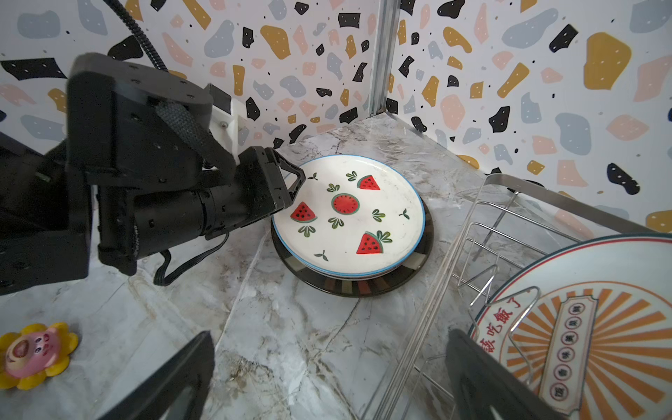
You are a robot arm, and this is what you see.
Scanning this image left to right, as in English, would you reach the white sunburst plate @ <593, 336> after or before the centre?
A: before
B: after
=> B
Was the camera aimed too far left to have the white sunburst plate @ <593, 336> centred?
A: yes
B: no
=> A
